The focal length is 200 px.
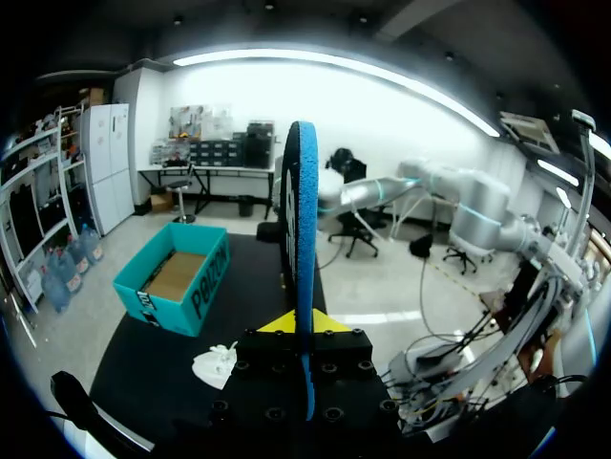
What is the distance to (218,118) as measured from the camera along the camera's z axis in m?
2.32

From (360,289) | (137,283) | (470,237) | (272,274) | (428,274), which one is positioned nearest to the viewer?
(470,237)

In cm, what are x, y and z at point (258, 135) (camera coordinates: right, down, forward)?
(-64.1, -132.3, 240.1)

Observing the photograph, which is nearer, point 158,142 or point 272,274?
point 272,274

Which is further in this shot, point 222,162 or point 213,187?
point 213,187

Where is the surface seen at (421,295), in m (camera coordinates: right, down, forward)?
(1.209, 0.641, 1.805)

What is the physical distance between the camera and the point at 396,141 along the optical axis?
287.4 cm

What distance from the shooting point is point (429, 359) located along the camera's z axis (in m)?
0.80

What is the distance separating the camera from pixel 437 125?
2.69 meters

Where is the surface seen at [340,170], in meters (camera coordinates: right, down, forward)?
(0.507, -0.958, 2.883)

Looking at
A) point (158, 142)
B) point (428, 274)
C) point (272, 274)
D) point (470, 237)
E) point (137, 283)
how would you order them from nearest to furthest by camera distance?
point (470, 237)
point (137, 283)
point (272, 274)
point (428, 274)
point (158, 142)

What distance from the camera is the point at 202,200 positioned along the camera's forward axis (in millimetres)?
3240

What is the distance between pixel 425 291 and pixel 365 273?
0.76 m

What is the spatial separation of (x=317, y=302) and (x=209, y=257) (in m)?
0.40

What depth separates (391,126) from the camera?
2.77 m

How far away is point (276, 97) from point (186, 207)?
2315 mm

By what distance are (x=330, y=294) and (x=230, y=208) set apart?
7.219ft

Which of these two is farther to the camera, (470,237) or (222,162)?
(222,162)

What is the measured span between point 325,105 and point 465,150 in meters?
2.92

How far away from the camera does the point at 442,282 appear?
2.10 metres

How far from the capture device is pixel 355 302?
1.74 meters

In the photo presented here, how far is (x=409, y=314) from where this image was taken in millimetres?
1638

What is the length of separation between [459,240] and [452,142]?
3886mm
